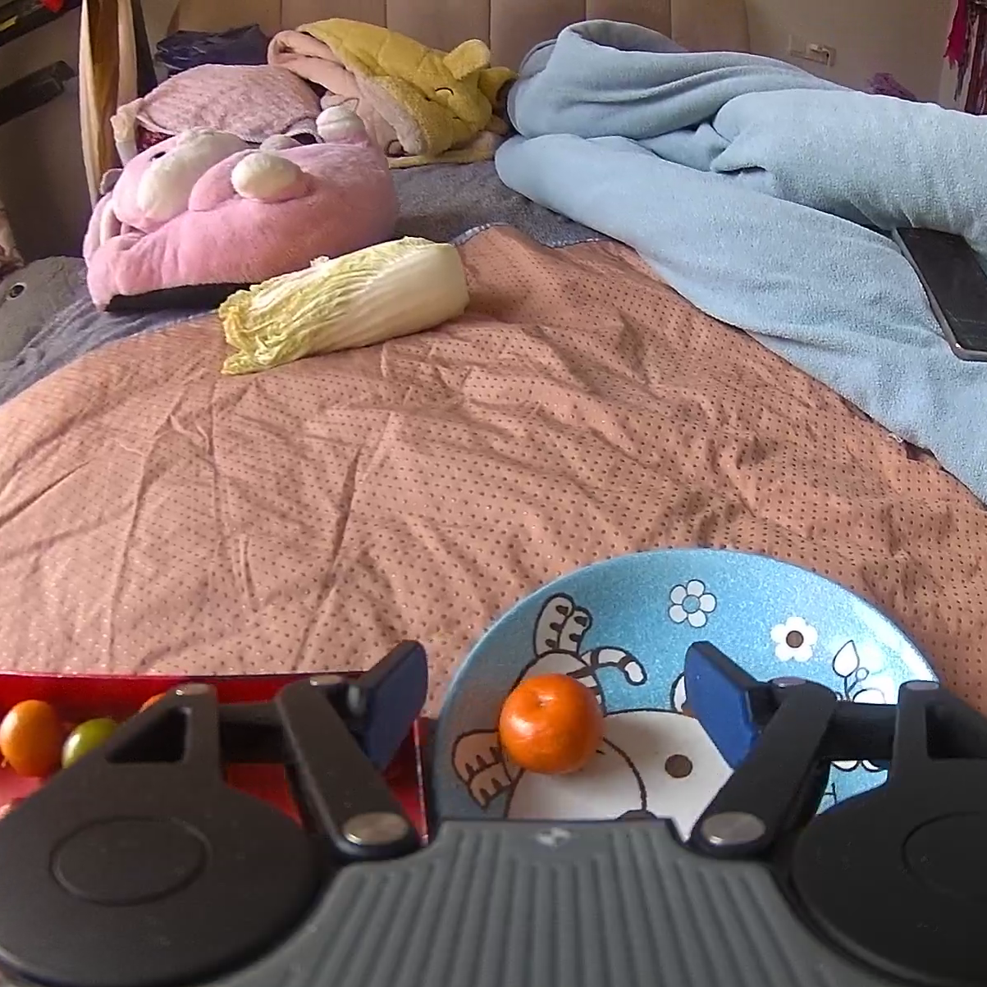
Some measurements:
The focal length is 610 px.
<question>To get to the phone, which way along the depth axis does the tangerine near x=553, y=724 move, closer to the camera or farther from it? Return JSON.</question>
<answer>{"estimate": "farther"}</answer>
<question>Seen in the photo, is the dotted pink cover near x=147, y=513 positioned left or right of the tangerine? Return JSON.</question>
<answer>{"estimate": "left"}</answer>
<question>Which horizontal direction in the frame leads the tangerine to the phone? Return JSON.</question>
<answer>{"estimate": "right"}</answer>
<question>Suppose the dotted pink cover near x=147, y=513 doesn't move. Would the tangerine have to travel farther from the camera or closer to the camera to reach it? Return JSON.</question>
<answer>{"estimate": "farther"}</answer>
